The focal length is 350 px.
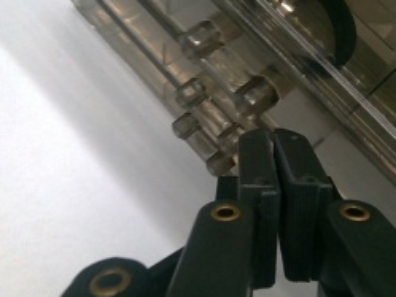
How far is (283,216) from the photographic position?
0.253 feet

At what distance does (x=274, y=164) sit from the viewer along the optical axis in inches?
3.34

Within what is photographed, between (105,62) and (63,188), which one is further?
(105,62)

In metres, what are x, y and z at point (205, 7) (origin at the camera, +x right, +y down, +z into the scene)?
(0.002, -0.037, 0.089)

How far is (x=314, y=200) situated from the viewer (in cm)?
7.3

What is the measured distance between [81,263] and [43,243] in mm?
19

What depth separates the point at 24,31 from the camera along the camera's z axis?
0.660 feet

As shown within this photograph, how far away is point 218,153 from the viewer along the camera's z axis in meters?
0.16

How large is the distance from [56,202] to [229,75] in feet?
0.38

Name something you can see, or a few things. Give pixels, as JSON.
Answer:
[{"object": "clear drawer handles", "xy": [212, 114]}]

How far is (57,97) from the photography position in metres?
0.19

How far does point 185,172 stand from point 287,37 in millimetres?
108

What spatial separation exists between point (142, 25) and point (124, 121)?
0.06m

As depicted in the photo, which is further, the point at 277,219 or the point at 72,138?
the point at 72,138

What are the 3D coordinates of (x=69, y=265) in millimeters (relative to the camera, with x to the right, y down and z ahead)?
(-57, 53, 165)

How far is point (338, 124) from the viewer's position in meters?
0.09

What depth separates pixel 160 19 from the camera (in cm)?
11.9

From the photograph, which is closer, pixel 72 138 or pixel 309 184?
pixel 309 184
